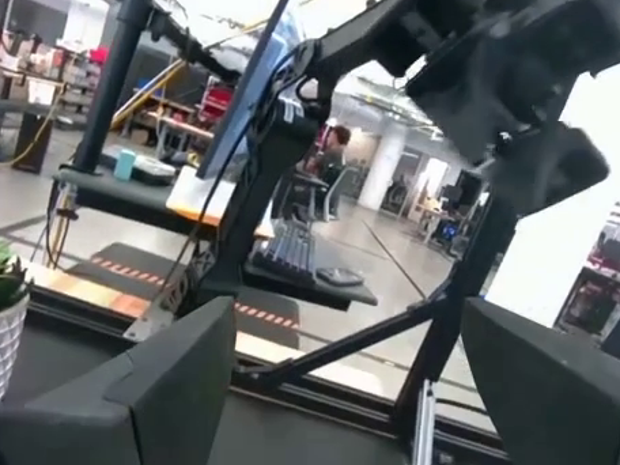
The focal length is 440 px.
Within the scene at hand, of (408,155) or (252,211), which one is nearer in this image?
(252,211)

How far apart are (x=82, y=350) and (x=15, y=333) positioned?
0.174m

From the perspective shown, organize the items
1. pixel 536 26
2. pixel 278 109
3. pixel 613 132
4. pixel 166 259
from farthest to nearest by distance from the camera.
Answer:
pixel 613 132, pixel 166 259, pixel 278 109, pixel 536 26

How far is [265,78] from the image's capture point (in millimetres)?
877

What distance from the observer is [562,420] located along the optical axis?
7.0 centimetres

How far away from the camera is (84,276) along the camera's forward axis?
252.9 centimetres

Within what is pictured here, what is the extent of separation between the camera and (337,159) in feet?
14.958

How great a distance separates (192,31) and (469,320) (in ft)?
3.625

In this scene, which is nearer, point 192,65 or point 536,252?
point 192,65

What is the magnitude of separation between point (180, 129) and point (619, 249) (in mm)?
4839

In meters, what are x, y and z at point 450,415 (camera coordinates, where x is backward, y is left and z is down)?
(-0.770, -0.249, 0.323)

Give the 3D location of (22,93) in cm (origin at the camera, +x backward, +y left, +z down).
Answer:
(-388.7, 254.9, -123.5)

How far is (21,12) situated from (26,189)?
1804 mm

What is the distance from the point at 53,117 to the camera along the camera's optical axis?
395.1cm

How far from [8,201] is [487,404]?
12.265ft

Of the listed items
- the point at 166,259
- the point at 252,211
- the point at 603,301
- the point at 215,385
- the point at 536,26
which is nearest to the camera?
the point at 215,385

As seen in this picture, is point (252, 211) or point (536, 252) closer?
point (252, 211)

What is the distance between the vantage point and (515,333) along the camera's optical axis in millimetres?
83

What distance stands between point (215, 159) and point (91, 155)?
274mm

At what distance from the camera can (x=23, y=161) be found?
3.896 metres

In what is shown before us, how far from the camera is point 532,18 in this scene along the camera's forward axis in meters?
0.268

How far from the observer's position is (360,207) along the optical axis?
4654 mm

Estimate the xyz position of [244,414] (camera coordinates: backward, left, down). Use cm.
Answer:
(-59.6, 9.0, 24.8)
